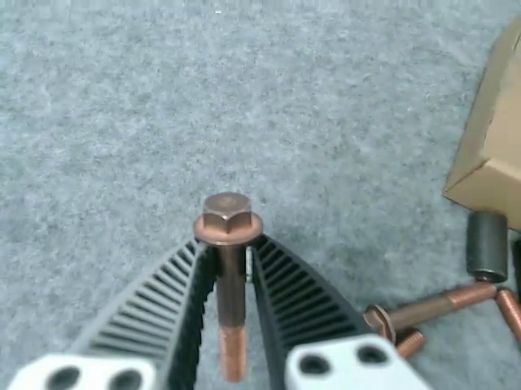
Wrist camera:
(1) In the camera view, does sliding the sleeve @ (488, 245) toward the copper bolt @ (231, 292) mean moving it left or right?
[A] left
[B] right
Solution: [A] left
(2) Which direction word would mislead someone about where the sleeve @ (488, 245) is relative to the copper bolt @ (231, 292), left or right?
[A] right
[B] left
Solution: [B] left
